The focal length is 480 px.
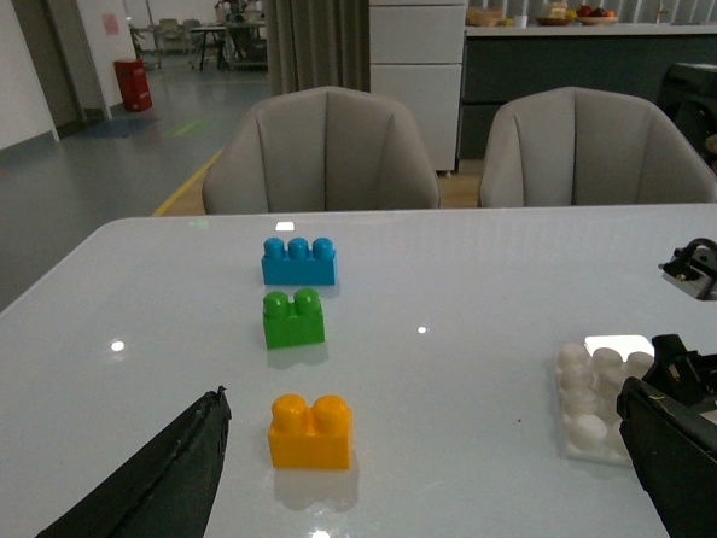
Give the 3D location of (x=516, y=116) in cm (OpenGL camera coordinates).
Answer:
(33.1, 32.0, -101.1)

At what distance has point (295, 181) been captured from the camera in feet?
3.487

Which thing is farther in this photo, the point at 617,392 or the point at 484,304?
the point at 484,304

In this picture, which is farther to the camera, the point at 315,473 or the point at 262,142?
the point at 262,142

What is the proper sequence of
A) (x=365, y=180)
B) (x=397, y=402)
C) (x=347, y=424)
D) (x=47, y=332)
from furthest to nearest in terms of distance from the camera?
(x=365, y=180), (x=47, y=332), (x=397, y=402), (x=347, y=424)

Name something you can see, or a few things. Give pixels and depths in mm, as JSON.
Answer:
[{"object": "table", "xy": [464, 298], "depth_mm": 615}, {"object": "yellow block", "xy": [310, 432], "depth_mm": 366}, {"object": "green brick", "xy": [295, 319], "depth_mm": 512}]

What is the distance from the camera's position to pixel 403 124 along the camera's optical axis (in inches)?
39.69

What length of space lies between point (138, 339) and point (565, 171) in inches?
35.19

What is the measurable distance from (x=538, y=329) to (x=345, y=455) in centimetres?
28.8

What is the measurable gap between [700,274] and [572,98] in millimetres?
795

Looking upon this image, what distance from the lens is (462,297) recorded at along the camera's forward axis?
61.8 centimetres

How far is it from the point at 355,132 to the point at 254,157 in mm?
223

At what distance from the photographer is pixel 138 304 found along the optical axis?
0.627 m

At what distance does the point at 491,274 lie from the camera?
0.671 metres

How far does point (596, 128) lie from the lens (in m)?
1.023

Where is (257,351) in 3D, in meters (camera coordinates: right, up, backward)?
(-0.110, -0.091, -0.528)

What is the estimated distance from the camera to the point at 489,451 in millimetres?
394

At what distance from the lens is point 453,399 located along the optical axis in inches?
17.73
